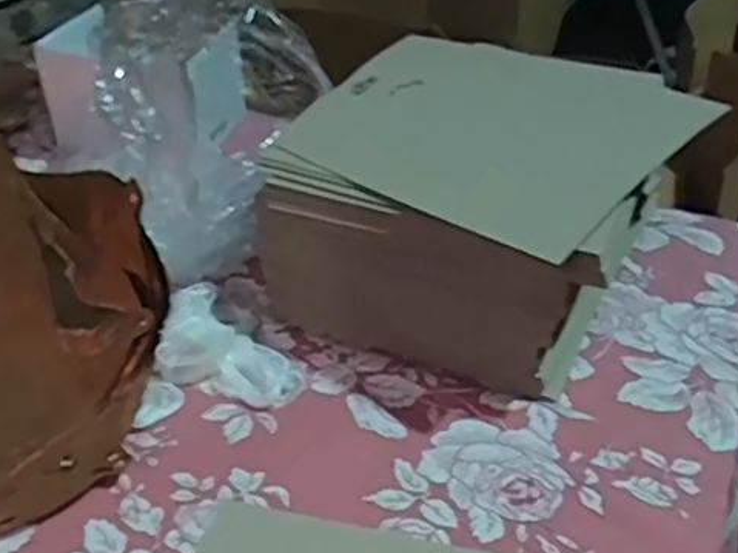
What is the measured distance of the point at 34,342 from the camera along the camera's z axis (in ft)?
1.464

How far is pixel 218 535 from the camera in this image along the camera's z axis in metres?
0.360

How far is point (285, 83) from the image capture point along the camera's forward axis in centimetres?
54.1

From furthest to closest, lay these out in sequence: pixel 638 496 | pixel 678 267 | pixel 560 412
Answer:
pixel 678 267, pixel 560 412, pixel 638 496

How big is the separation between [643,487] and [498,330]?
0.307 ft

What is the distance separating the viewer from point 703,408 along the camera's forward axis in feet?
1.384

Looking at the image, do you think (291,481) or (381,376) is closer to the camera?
(291,481)

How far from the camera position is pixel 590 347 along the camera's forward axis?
458mm

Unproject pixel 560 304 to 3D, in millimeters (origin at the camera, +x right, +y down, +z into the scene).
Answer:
(85, 12, 388)

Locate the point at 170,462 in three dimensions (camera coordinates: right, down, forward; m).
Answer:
(-0.091, 0.085, 0.392)

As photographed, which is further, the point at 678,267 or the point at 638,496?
the point at 678,267

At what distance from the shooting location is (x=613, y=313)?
1.596 feet

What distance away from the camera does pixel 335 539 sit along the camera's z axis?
361 mm

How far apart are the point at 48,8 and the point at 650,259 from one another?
1.128m

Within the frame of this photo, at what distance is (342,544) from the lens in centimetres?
36.0

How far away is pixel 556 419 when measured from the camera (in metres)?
0.414

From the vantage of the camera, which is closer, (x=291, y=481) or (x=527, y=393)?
(x=291, y=481)

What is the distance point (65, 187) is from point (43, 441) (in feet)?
0.728

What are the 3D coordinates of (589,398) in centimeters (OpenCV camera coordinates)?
(10.8, 6.0, 42.7)

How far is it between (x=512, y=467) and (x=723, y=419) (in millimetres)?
109

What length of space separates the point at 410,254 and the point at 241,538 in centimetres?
14.8

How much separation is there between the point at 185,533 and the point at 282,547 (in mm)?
41

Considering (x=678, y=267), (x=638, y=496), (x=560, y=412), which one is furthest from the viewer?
(x=678, y=267)
